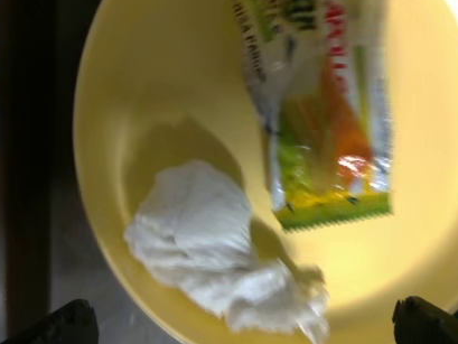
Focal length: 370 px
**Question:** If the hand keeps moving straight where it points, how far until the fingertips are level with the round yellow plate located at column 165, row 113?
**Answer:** 6.0 cm

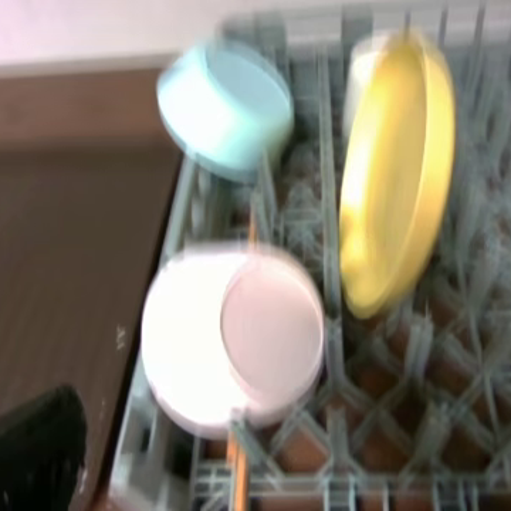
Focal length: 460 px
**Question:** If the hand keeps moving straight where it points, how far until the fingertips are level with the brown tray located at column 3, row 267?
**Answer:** 31.7 cm

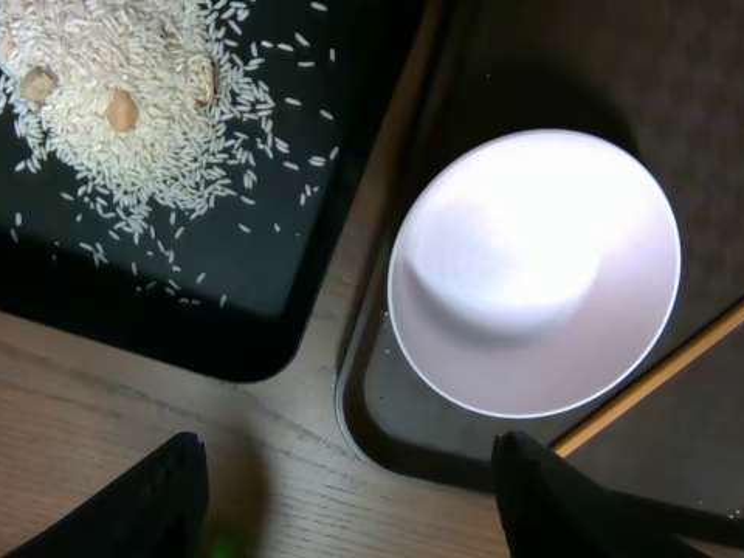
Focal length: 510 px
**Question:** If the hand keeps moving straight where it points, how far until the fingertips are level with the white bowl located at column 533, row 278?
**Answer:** 14.9 cm

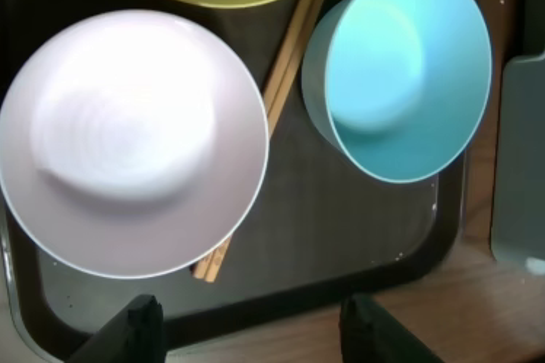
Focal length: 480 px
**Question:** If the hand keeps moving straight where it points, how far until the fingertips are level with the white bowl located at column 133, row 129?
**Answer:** 15.7 cm

